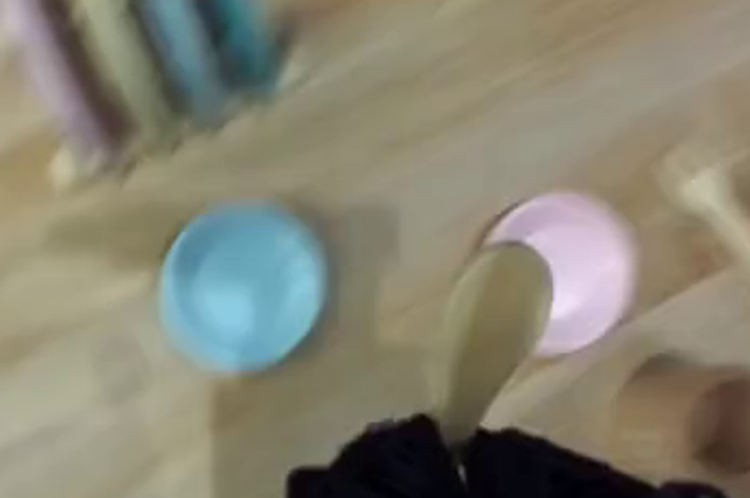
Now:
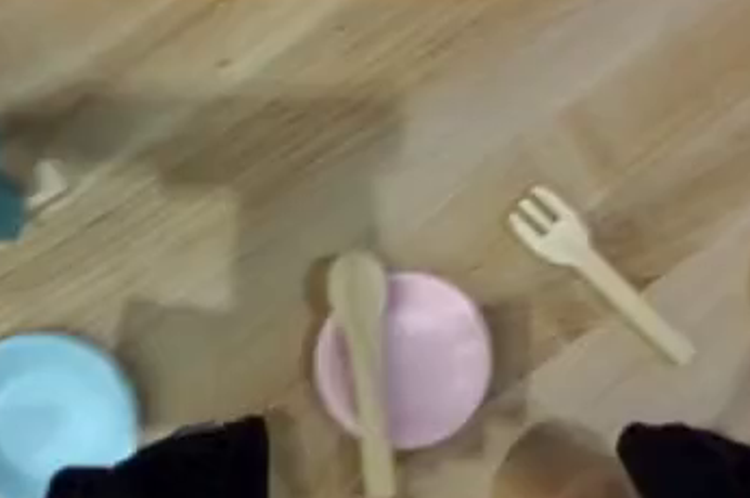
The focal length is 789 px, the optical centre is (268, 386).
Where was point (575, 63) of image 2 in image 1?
[729, 42]
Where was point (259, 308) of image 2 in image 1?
[438, 211]
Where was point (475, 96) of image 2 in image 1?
[642, 57]
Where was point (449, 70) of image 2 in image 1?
[623, 33]
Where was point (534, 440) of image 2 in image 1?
[661, 361]
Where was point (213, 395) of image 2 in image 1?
[390, 281]
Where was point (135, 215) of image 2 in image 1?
[347, 117]
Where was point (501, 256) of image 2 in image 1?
[649, 197]
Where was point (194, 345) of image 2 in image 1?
[379, 235]
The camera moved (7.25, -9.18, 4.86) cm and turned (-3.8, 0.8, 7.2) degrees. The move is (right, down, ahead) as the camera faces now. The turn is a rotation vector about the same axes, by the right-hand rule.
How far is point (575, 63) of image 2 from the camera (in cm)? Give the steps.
Match in image 1: (729, 42)
Lens distortion: small
With the camera's turn undone = (729, 42) rotated by (3.8, -0.8, -7.2) degrees = (679, -76)
Parallax in y = -76 - 63 = -139 px
Pixels from centre = -76 - 386 = -462 px
Depth = (focal length * move down - pixels from centre * move ahead) / parallax = (789 * (-9.18) - (-462) * 4.86) / (-139) = (-7243.02 - (-2245.32)) / (-139) = -4997.7 / (-139) = 36.0 cm
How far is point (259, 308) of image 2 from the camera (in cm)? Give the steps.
Match in image 1: (438, 211)
Lens distortion: small
With the camera's turn undone = (438, 211) rotated by (3.8, -0.8, -7.2) degrees = (403, 136)
Parallax in y = 136 - 308 = -172 px
Pixels from centre = 136 - 386 = -250 px
Depth = (focal length * move down - pixels from centre * move ahead) / parallax = (789 * (-9.18) - (-250) * 4.86) / (-172) = (-7243.02 - (-1215)) / (-172) = -6028.02 / (-172) = 35.0 cm
